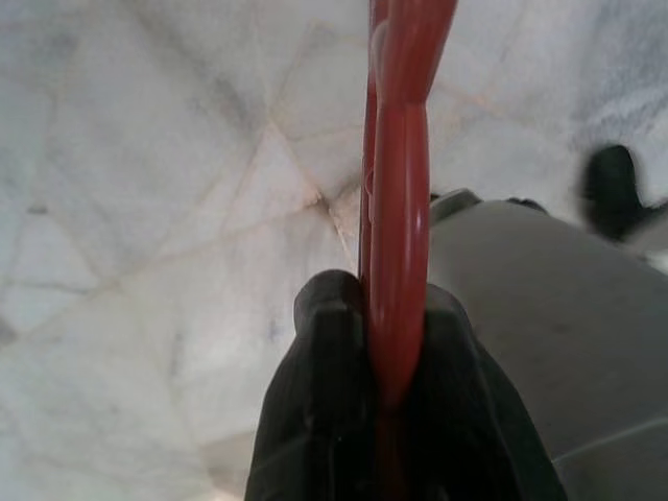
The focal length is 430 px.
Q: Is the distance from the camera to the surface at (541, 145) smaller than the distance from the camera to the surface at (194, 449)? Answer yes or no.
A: Yes
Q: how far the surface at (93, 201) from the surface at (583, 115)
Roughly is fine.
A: 0.72 metres
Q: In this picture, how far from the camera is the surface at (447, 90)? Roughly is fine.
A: 0.57 metres
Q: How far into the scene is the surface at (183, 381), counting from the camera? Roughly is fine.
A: 0.70 metres
